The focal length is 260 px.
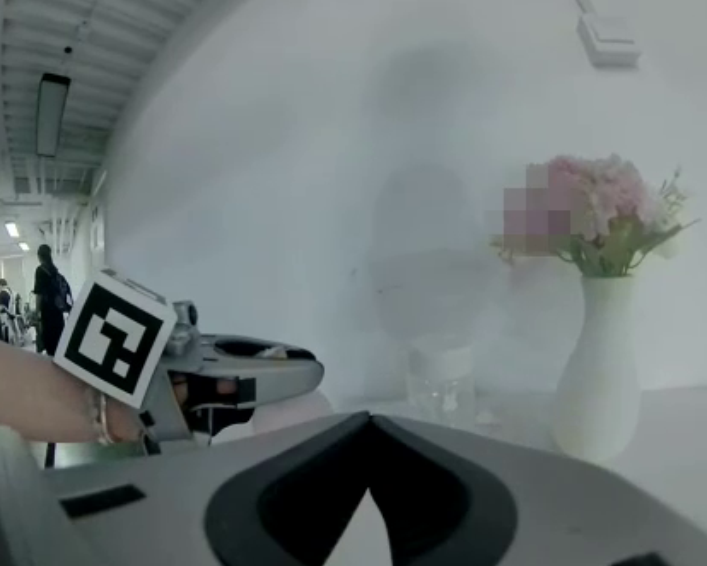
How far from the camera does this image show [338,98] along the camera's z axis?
19.73 inches

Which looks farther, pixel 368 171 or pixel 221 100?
pixel 221 100

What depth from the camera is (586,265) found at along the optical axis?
0.20 m

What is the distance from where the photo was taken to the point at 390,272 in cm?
47.5

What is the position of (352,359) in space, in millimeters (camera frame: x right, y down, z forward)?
(-3, 163, 531)

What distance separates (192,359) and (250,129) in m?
0.72

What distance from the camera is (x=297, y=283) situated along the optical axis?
593 mm

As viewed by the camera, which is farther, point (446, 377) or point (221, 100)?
point (221, 100)

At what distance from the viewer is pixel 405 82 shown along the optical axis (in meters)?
0.42

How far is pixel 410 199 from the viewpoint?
443 millimetres

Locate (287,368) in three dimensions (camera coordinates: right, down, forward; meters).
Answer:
(-0.051, 0.066, 0.191)

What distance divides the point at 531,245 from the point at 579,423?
19.9 centimetres

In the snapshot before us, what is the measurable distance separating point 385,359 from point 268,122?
26.09 inches

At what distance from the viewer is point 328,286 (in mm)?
549

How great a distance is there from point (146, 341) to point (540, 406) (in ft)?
1.57

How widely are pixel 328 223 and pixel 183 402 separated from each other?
0.44m

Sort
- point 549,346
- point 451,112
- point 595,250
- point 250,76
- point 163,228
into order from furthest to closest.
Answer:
point 163,228 → point 250,76 → point 451,112 → point 549,346 → point 595,250

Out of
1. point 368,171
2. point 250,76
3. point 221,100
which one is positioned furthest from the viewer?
point 221,100

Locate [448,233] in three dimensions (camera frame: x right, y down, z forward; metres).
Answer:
(0.160, -0.085, 0.415)

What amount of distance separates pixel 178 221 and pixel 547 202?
3.724 feet

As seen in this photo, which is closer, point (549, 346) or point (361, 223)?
point (549, 346)

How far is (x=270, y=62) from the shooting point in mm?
604

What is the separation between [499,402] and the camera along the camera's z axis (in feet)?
1.17
